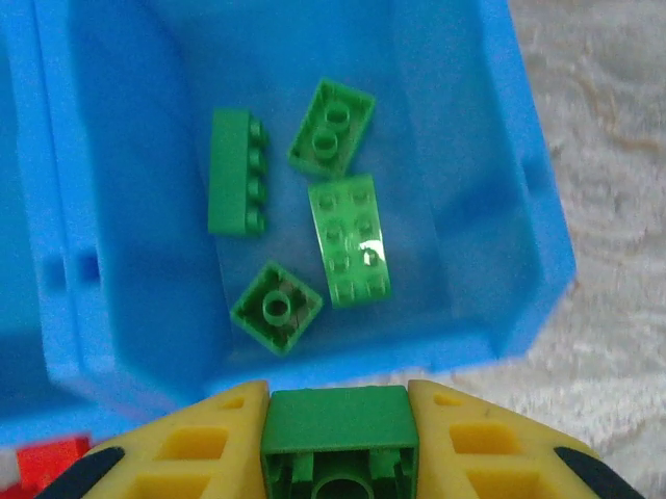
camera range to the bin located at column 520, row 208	0.125 m.
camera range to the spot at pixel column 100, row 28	0.152 m.
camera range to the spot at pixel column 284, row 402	0.080 m.
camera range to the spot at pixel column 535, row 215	0.121 m.
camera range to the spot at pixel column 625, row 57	0.238 m.
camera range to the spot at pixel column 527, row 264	0.127 m.
